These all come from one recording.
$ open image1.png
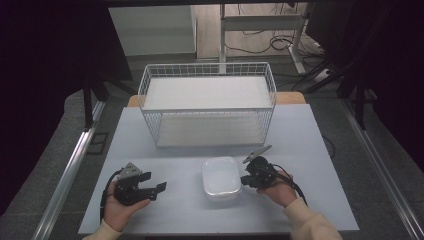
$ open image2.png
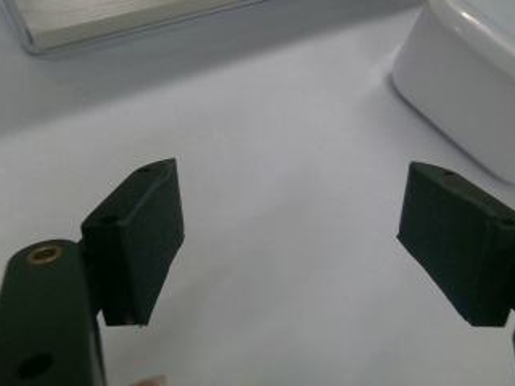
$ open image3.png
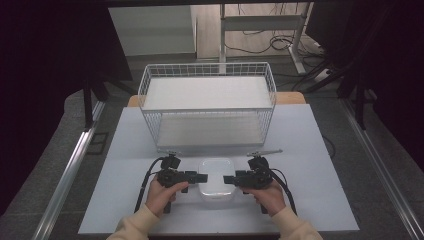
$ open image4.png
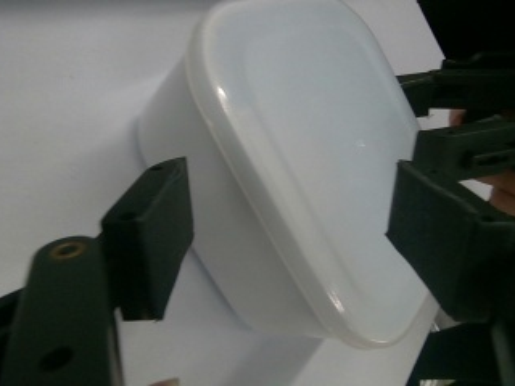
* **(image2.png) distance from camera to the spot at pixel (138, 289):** 78 mm
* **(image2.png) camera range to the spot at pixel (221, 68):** 211 mm
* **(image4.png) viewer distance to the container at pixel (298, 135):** 110 mm
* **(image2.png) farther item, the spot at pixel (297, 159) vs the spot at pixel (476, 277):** the spot at pixel (297, 159)
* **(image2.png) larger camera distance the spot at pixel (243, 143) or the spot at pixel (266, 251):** the spot at pixel (243, 143)
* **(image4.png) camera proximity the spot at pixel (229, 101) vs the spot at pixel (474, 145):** the spot at pixel (229, 101)
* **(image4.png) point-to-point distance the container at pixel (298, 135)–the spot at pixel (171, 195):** 46 mm
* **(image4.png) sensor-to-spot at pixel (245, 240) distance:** 117 mm
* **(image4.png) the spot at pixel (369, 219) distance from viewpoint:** 121 mm
